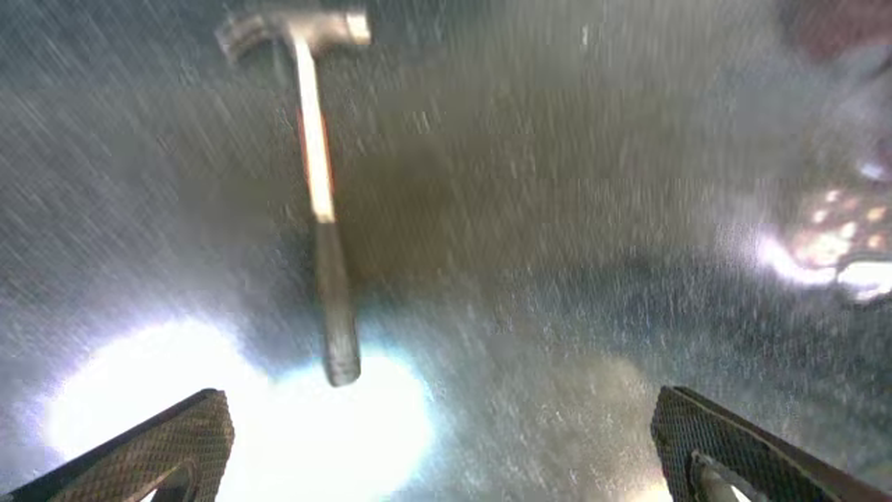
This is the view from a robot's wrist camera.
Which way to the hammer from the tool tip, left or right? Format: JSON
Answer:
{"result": "left"}
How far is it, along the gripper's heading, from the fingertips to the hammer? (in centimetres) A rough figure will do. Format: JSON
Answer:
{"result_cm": 16}
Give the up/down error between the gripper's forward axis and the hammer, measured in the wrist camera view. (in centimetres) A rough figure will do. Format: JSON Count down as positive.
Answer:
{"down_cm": -7}
